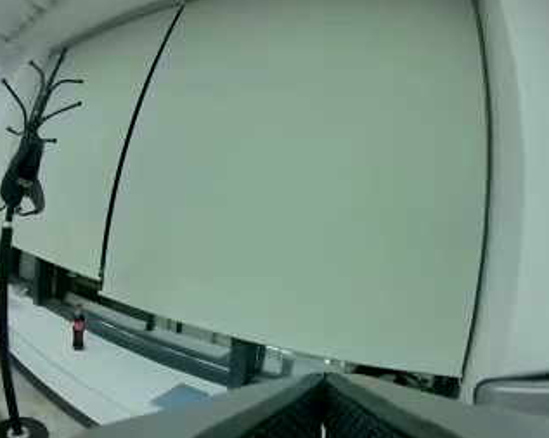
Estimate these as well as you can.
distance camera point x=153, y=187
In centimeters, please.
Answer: 126.2 centimeters
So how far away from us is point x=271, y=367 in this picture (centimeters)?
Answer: 125.4 centimeters
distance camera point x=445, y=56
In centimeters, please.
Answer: 94.6 centimeters
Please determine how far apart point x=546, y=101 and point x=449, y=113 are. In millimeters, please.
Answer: 385 millimeters
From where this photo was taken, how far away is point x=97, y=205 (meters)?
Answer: 1.391 meters
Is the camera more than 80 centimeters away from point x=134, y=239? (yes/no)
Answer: yes
